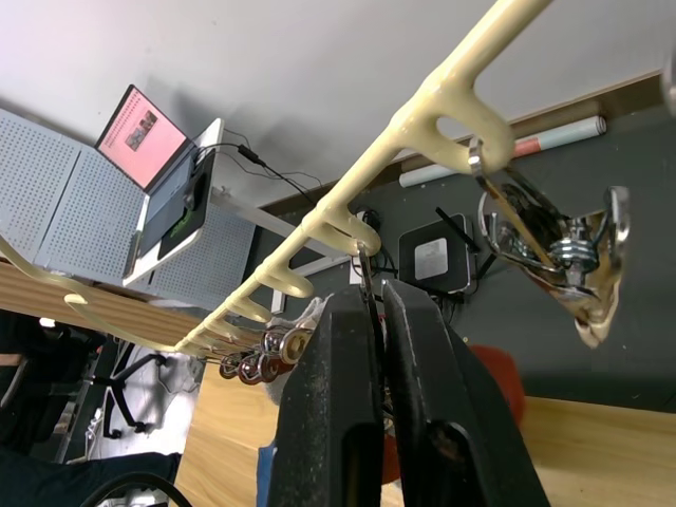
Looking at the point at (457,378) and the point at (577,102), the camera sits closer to the point at (457,378).
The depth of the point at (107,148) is 132.9 cm.
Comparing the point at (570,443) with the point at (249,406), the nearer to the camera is the point at (570,443).
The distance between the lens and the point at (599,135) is 104.4 cm.
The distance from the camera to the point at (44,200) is 145.3 cm.
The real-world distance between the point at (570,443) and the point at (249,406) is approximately 43.9 cm.
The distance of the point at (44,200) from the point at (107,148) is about 35.1 cm.
